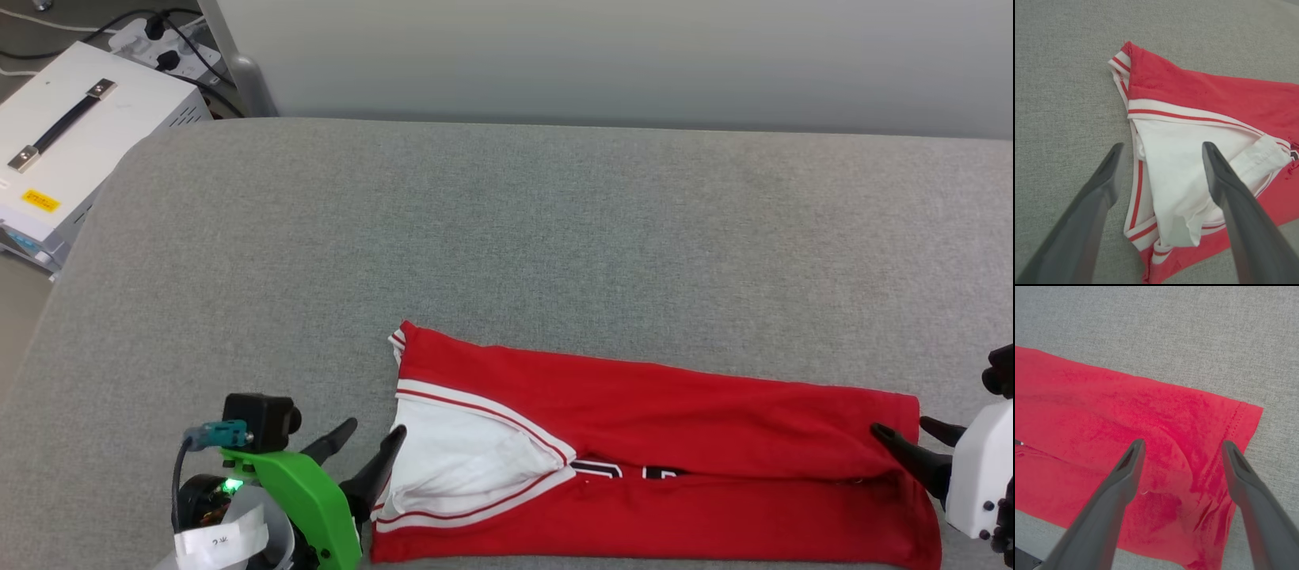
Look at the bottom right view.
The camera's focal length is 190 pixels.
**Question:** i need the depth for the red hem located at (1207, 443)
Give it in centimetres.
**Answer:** About 14.5 cm

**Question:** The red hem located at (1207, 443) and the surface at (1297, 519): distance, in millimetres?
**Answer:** About 82 mm

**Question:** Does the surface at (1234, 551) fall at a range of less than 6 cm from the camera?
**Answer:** No

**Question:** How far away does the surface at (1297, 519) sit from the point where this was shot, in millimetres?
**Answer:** About 126 mm

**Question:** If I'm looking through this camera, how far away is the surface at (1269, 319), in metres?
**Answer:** About 0.147 m

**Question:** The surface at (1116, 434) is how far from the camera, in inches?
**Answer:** About 6.6 in

